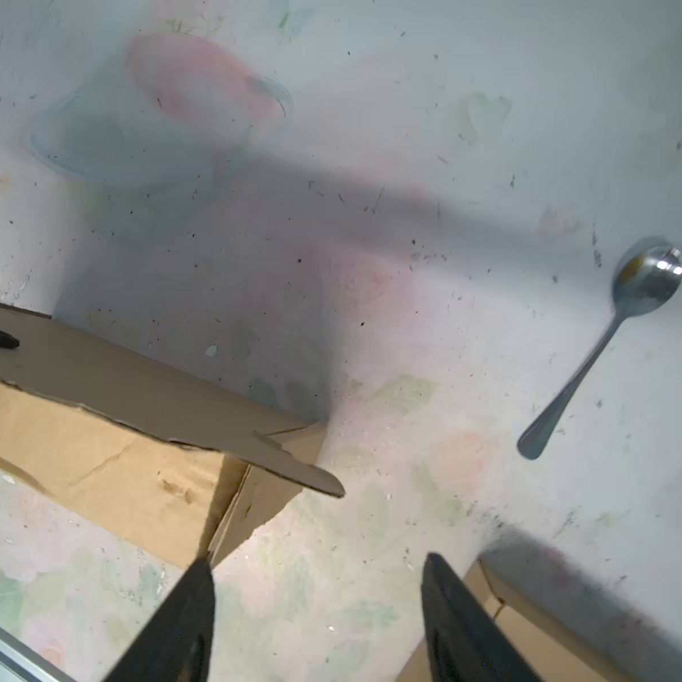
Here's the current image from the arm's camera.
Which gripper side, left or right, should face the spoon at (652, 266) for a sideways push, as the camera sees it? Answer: right
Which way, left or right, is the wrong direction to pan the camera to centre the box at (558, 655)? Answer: left
